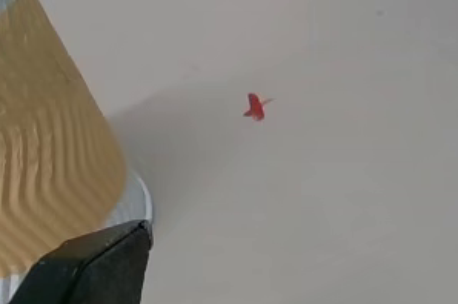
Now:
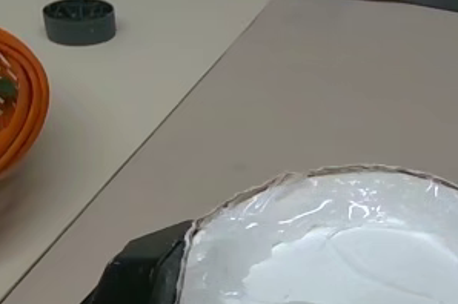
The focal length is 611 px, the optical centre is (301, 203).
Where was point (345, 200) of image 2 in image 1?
moved
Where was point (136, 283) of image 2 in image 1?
on the gripper
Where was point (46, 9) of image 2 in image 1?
out of view
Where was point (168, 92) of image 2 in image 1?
out of view
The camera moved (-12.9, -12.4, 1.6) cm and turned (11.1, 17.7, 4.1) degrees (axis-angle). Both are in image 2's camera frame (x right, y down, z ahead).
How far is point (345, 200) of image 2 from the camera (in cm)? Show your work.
Match in image 1: it moved, so can't triangulate
Depth by eye ≈ 9.2 cm
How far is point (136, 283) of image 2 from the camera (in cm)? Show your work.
Match in image 1: it moves with the camera, so can't triangulate
Depth by eye ≈ 7.6 cm
